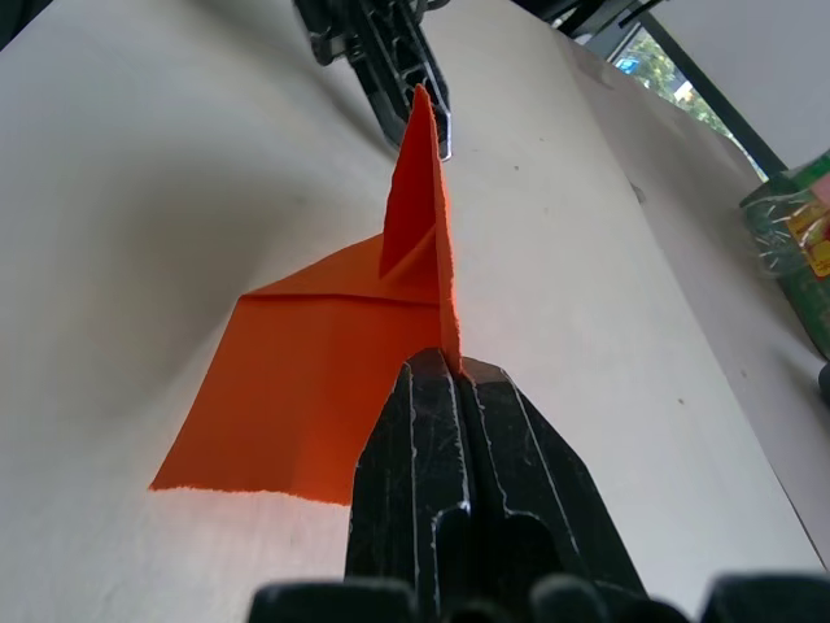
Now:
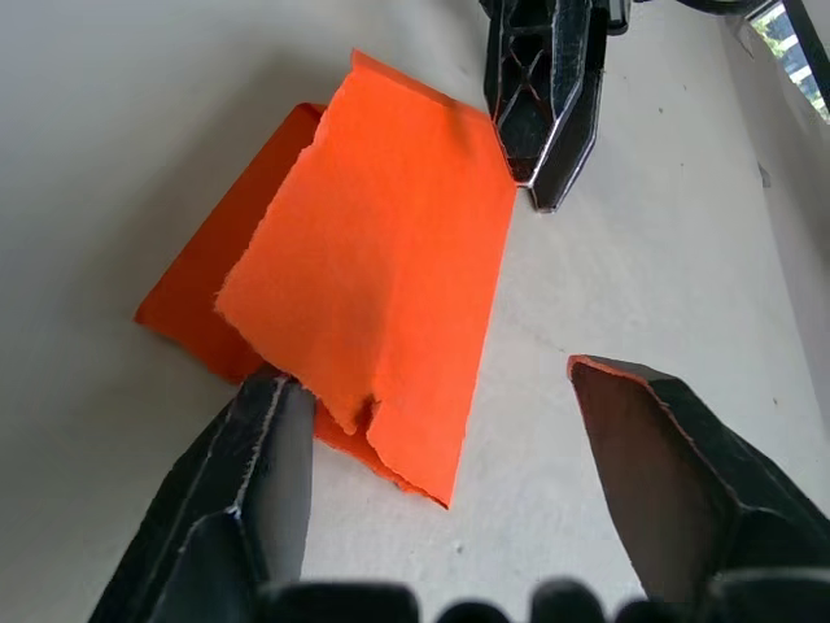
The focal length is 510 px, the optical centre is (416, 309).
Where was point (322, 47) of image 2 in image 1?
[158, 226]
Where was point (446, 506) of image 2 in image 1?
hidden
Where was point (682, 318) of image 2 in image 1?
[564, 352]
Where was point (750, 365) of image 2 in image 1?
[646, 374]
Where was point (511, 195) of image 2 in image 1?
hidden
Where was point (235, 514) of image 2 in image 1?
on the gripper
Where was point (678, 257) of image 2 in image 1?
[552, 296]
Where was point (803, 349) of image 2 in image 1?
[705, 342]
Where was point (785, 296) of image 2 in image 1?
[678, 297]
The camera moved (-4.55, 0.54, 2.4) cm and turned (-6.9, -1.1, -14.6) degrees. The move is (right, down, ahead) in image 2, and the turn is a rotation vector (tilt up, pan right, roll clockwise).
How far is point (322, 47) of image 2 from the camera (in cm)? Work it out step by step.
In image 1: (158, 226)
Lens distortion: small
Corrected for the turn = (158, 226) rotated by (6.9, 1.1, 14.6) degrees = (199, 99)
Disparity in x = 199 - 322 = -123 px
Pixels from centre = 199 - 416 = -217 px
Depth = (focal length · move right - pixels from centre · move ahead) / disparity = (510 · (-4.55) - (-217) · 2.4) / (-123) = (-2320.5 - (-520.8)) / (-123) = -1799.7 / (-123) = 14.6 cm
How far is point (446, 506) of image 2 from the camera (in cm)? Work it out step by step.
In image 1: hidden, so can't triangulate
Depth ≈ 12.0 cm
